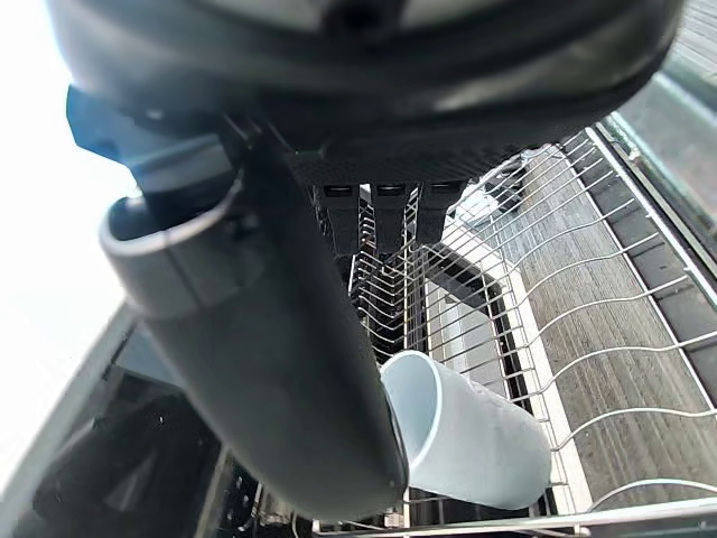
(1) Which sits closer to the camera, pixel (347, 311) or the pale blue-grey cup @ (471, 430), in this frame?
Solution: Pixel (347, 311).
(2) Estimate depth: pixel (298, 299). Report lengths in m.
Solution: That's 0.056 m.
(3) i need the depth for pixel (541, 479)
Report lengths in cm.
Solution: About 23.9 cm from the camera.
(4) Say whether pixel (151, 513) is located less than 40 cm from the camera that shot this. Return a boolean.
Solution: true
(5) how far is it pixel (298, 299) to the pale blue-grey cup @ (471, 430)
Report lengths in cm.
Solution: ~18.8 cm
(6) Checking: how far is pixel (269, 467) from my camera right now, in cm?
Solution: The camera is 6.7 cm from pixel (269, 467).
